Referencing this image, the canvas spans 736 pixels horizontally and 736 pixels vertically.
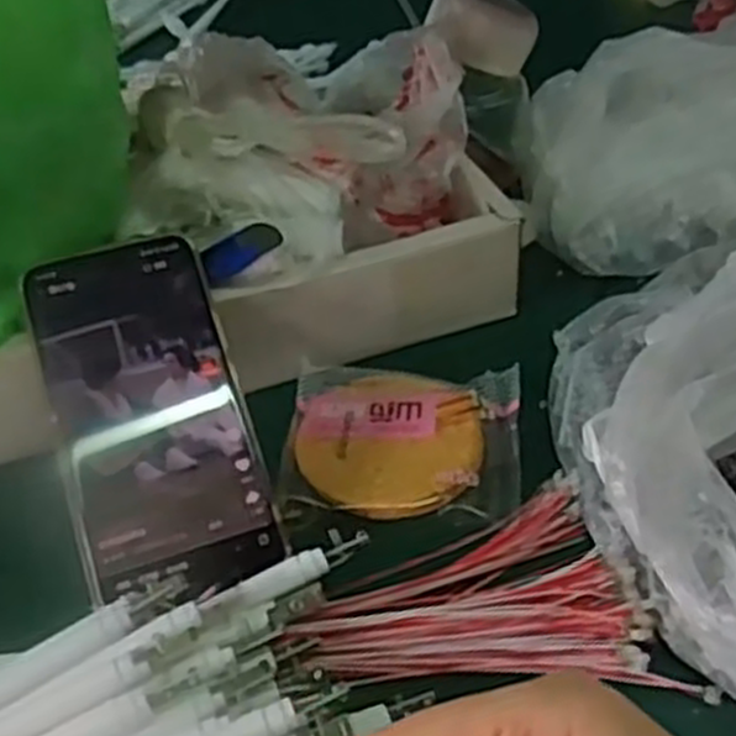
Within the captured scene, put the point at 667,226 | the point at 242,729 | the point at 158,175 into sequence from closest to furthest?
the point at 242,729 → the point at 158,175 → the point at 667,226

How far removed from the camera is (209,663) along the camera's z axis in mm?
351

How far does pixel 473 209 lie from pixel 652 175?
0.110 meters

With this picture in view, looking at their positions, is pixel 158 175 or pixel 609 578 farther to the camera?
pixel 158 175

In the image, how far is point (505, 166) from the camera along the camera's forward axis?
65.3cm

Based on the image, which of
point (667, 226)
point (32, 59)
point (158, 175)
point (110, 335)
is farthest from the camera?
point (667, 226)

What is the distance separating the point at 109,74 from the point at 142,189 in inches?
3.08

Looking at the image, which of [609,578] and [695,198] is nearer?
[609,578]

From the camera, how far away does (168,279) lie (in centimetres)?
44.3

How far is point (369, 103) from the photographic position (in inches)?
24.11

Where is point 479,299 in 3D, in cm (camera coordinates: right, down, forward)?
(6.0, -3.7, 52.6)

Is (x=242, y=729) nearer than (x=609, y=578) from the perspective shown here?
Yes

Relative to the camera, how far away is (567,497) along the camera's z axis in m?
0.427

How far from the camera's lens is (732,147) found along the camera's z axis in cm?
53.5

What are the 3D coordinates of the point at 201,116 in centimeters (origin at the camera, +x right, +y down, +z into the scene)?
(-8.1, -12.3, 48.1)

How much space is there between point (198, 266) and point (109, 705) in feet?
0.635

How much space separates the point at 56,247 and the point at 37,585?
6.15 inches

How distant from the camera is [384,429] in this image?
460mm

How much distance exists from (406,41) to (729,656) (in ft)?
1.256

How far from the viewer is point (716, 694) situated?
1.173 ft

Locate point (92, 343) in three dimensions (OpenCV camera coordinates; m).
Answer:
(-0.118, -0.011, 0.428)

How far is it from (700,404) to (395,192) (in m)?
0.230

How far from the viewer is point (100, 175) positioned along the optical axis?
1.501 ft
